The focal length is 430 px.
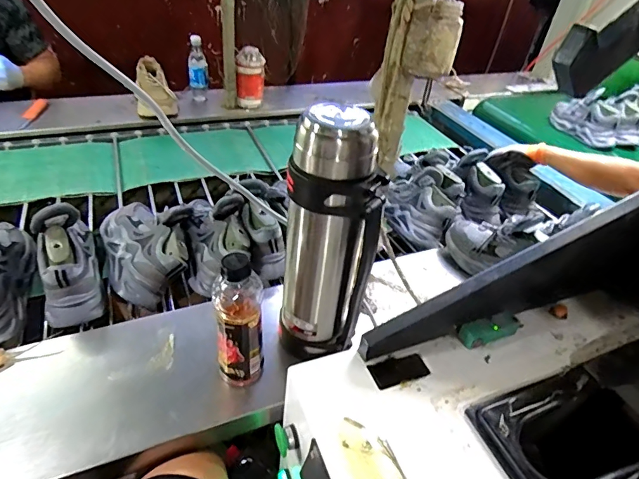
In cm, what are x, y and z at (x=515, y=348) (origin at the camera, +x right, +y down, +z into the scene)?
(26.8, 15.0, 58.3)

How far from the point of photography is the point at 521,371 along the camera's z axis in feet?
1.825

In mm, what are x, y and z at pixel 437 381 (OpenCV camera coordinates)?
(147, 178, 534)

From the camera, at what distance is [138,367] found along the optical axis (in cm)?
67.3

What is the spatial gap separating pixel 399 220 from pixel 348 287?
16.57 inches

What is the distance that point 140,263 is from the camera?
2.664ft

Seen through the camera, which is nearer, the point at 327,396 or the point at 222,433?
the point at 327,396

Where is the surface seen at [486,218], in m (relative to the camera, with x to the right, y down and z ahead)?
(0.428, -0.054, 1.092)

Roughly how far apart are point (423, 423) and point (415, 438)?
0.83 inches

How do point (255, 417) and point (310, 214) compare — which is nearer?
point (310, 214)

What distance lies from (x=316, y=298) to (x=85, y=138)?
0.956 m

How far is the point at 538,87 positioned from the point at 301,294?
1.841m

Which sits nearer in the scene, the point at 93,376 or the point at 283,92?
the point at 93,376

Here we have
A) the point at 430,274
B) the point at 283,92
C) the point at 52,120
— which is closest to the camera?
the point at 430,274

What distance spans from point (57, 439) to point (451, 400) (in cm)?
52.2

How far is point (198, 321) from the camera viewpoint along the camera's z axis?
0.744 metres

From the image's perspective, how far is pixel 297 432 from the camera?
21.15 inches

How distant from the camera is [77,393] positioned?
627 millimetres

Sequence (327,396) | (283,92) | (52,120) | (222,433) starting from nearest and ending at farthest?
(327,396) → (222,433) → (52,120) → (283,92)

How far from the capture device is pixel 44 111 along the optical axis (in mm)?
1252

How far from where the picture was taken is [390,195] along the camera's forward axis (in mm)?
1060

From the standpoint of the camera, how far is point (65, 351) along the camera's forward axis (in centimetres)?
67.1

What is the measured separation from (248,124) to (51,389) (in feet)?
3.397
